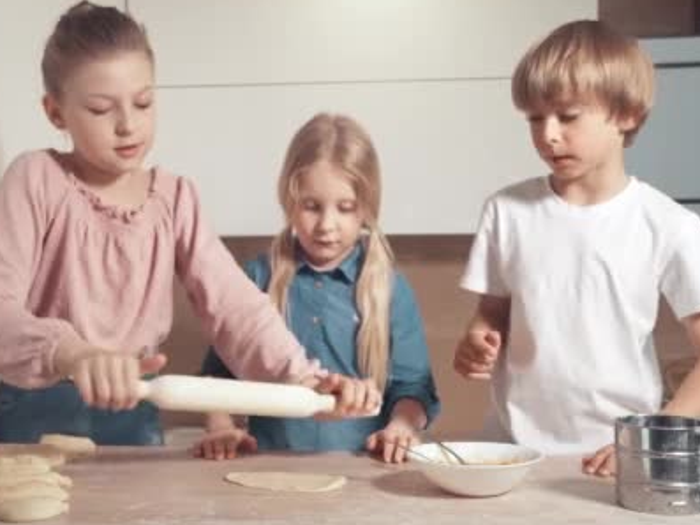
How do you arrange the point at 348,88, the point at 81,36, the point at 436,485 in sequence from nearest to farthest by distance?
1. the point at 436,485
2. the point at 81,36
3. the point at 348,88

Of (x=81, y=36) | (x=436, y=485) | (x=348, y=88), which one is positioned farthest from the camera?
(x=348, y=88)

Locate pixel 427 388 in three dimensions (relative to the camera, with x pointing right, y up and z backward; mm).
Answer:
(104, -170, -1354)

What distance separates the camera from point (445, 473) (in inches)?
34.3

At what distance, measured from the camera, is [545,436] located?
1264 mm

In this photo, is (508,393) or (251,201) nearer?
(508,393)

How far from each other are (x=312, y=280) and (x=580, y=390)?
40 centimetres

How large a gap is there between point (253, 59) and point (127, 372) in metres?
1.08

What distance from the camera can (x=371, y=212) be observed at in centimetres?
140

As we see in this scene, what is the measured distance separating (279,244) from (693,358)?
1.08 meters

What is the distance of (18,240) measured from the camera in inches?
44.4

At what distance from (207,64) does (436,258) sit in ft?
2.35

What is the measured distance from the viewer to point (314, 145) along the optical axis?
4.54ft

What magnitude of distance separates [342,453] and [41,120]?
0.78 m

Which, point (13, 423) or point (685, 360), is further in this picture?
point (685, 360)

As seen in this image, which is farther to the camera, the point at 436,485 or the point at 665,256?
the point at 665,256

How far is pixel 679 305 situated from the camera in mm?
1197

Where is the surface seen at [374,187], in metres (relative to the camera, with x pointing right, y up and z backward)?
(0.03, 0.10, -1.40)

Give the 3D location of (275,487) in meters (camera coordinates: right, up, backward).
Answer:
(-0.07, -0.20, -0.91)

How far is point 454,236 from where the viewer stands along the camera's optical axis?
2207 millimetres

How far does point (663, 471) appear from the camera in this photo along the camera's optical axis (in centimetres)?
84

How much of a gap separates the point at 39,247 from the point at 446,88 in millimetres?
898

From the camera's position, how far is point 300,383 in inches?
43.7
